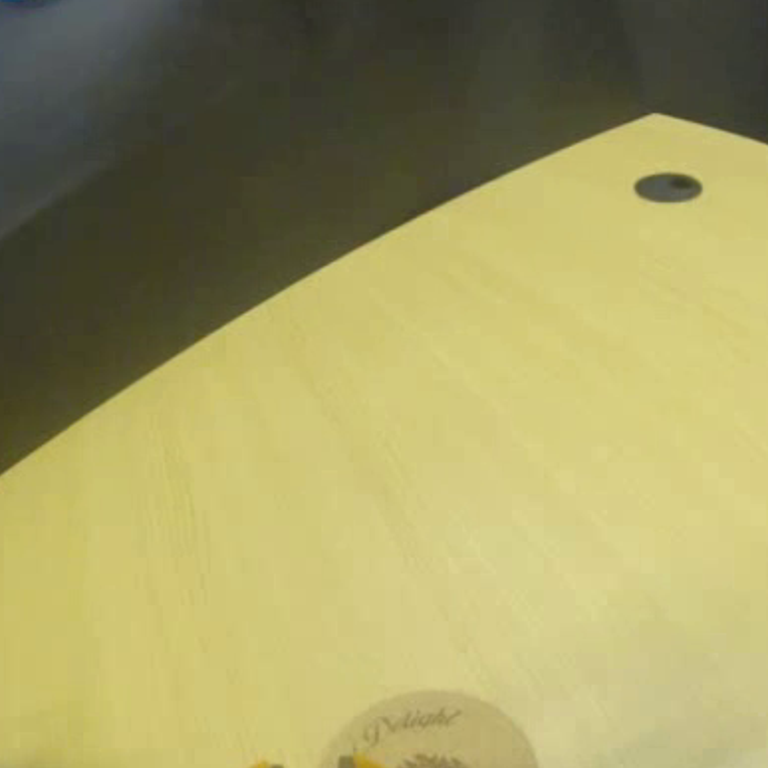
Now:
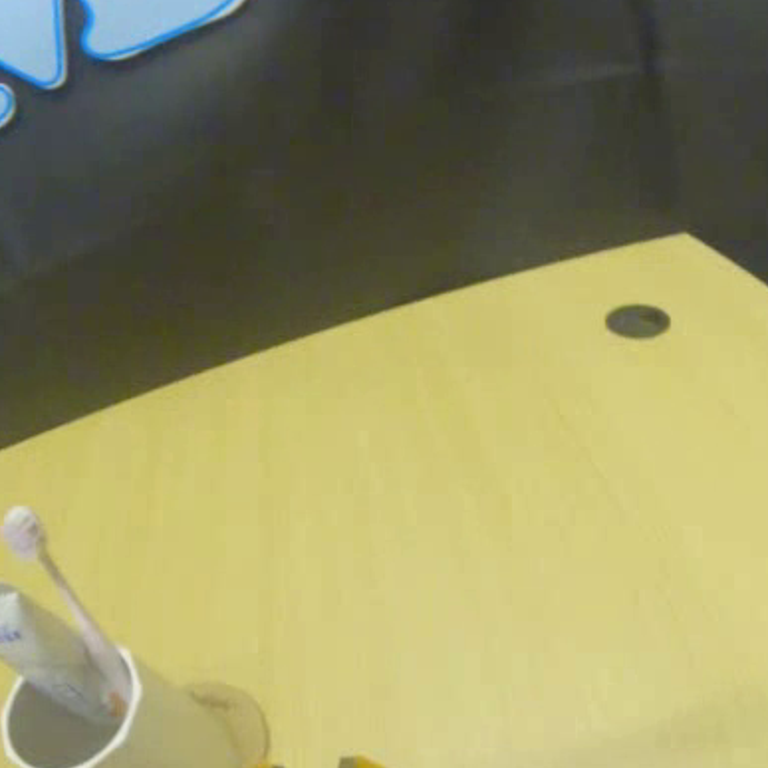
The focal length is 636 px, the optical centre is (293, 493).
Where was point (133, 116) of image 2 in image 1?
[61, 53]
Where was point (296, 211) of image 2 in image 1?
[255, 116]
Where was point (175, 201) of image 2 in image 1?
[132, 124]
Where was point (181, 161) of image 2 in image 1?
[132, 85]
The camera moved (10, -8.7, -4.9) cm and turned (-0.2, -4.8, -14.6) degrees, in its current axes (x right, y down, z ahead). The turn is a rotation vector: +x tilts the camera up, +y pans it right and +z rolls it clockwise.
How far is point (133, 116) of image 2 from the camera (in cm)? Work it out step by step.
In image 1: (61, 53)
Lens distortion: too large to triangulate
Depth by eye ~ 44.5 cm
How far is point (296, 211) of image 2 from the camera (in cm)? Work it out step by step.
In image 1: (255, 116)
Lens distortion: too large to triangulate
Depth by eye ~ 52.1 cm
